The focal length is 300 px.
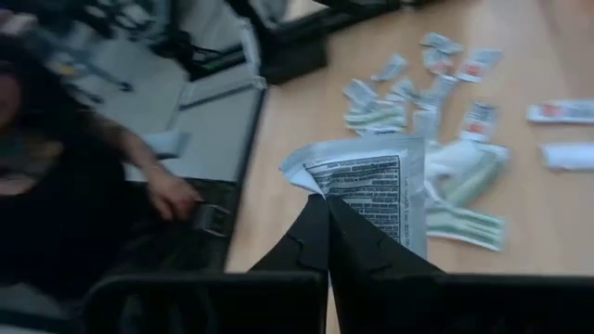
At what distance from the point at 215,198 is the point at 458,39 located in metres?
0.484

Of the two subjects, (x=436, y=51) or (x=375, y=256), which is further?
(x=436, y=51)

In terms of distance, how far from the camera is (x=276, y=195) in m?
0.506

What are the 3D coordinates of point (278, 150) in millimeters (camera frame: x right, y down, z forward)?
(-34, -29, 556)

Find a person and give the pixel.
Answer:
(83, 186)

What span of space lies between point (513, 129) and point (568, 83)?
81mm

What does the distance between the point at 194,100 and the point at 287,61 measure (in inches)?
62.34

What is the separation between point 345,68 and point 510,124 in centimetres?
29.7

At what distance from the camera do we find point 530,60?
39.1cm

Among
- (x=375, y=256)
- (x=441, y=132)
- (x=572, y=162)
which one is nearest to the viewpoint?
(x=375, y=256)

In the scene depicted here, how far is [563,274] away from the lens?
279mm

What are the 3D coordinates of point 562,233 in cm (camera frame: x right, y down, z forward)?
(26.0, 6.5, 29.3)

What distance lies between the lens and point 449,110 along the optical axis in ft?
1.367

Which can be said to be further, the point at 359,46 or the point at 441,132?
the point at 359,46

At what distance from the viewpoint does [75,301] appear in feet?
1.767

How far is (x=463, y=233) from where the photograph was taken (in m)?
0.331

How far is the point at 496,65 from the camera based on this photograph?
412 mm

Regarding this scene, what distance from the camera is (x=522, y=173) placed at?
33.5 cm
